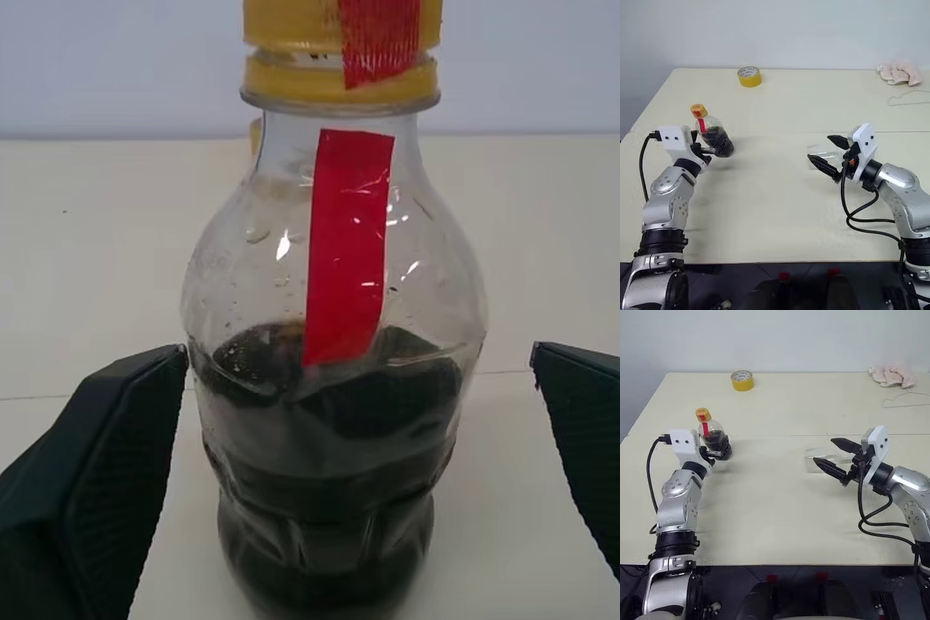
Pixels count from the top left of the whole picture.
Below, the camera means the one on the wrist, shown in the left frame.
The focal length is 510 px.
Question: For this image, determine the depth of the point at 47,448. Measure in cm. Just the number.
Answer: 6.3

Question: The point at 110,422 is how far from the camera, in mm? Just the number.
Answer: 68

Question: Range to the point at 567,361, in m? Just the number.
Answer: 0.089

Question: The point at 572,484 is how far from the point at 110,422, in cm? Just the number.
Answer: 7.6

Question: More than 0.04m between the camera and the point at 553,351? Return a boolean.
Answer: True

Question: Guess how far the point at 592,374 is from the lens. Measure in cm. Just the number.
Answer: 8.1

